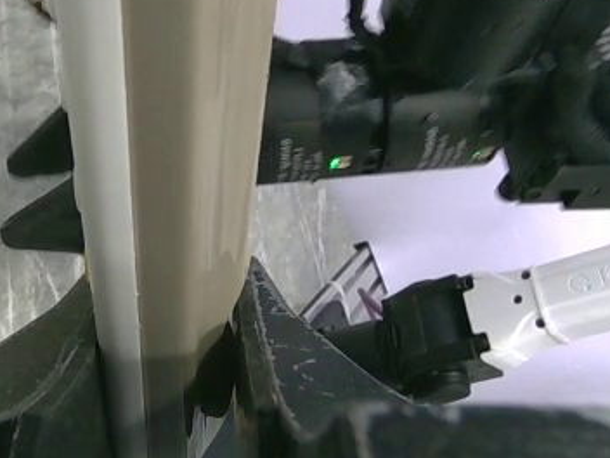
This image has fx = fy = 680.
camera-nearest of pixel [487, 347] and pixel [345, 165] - pixel [345, 165]
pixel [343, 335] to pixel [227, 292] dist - 49 cm
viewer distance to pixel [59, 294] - 34 cm
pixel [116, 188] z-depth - 7 cm
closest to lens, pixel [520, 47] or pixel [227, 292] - pixel [227, 292]
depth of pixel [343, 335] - 58 cm
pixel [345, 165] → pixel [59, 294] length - 17 cm
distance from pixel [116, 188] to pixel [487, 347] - 46 cm
